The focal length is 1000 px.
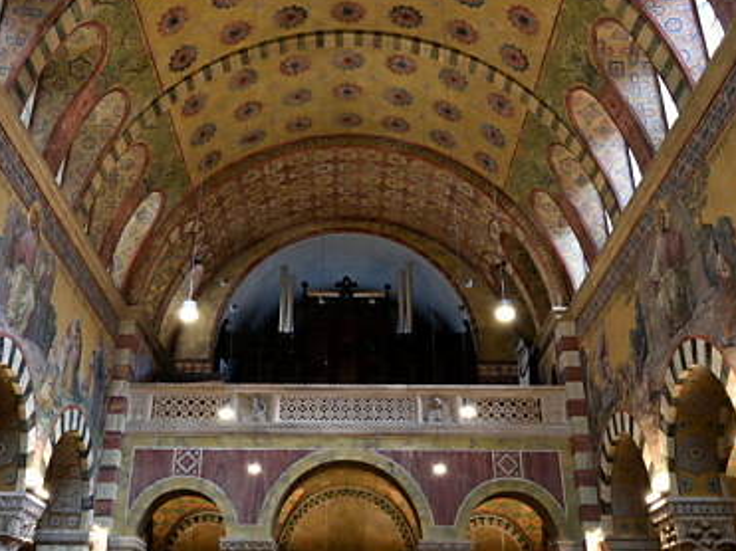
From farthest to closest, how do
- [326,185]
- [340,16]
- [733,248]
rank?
[326,185]
[340,16]
[733,248]

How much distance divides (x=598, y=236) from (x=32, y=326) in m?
8.77

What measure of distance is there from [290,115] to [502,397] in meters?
6.38

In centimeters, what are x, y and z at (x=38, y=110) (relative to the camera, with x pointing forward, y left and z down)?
(1316, 444, -225)

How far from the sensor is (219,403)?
1788 centimetres

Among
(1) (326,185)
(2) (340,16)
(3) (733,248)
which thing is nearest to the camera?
(3) (733,248)

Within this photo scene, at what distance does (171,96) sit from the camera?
15596mm

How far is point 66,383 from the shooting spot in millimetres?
14654

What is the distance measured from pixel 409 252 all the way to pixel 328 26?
303 inches

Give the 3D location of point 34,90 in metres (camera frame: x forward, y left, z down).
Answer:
(12.98, 4.44, -2.49)

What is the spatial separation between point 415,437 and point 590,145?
595 cm

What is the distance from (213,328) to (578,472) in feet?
27.2

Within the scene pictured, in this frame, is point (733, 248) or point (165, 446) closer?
point (733, 248)

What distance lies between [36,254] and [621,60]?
26.8 ft

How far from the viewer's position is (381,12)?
15.7 meters

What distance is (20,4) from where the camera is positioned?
1180 centimetres

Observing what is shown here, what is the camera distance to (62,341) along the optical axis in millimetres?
14430

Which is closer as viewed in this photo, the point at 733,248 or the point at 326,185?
the point at 733,248

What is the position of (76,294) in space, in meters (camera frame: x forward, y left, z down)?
(15.19, 4.44, 0.24)

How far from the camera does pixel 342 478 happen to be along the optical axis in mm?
19179

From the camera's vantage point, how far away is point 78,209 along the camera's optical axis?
14.7 metres

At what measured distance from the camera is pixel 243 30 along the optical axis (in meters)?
15.5
